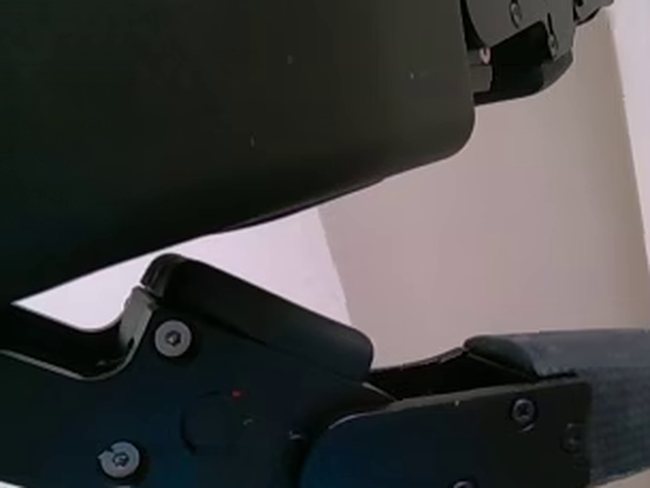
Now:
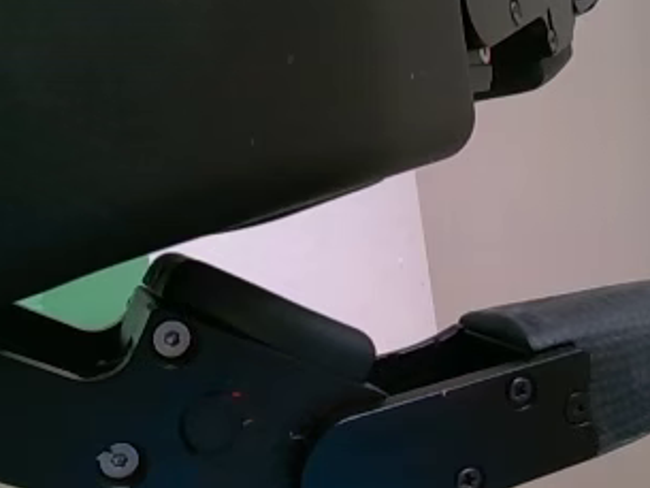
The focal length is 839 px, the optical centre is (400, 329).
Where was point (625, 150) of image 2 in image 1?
[523, 157]
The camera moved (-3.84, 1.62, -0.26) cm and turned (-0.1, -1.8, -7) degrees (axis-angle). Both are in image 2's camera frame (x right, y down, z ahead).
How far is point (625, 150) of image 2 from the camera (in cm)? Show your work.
In image 1: (523, 157)
Lens distortion: small
With the camera's turn undone = (523, 157) rotated by (0.1, 1.8, 7) degrees = (570, 173)
Parallax in x = 570 - 625 = -55 px
Pixels from centre = 570 - 400 = 170 px
Depth = (focal length · move right - pixels from centre · move ahead) / parallax = (839 · (-3.84) - 170 · (-0.26)) / (-55) = (-3221.76 - (-44.2)) / (-55) = -3177.56 / (-55) = 57.8 cm
